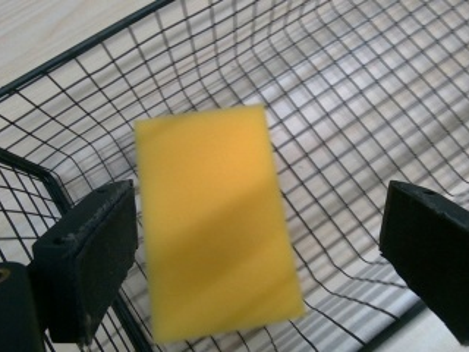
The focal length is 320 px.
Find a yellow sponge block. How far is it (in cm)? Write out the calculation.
Pixel: (222, 273)
Opposite edges: (200, 113), (229, 330)
Size in the image = √((229 - 200)² + (330 - 113)²) = 219 px
True size ≈ 10.3 cm
Distance from the camera = focal length × true size / size in the image = 320 × 10.3 / 219 = 15.1 cm
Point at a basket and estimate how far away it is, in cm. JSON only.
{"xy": [396, 84], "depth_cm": 20.1}
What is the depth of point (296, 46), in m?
0.208
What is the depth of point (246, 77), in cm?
20.3
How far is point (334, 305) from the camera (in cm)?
17.4
